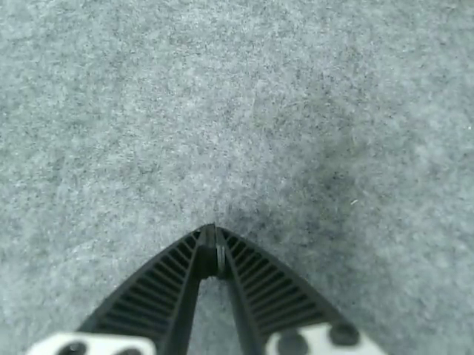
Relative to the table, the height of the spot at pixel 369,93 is 0 mm.
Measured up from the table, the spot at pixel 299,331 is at 80 mm.
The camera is 160 mm above the table.
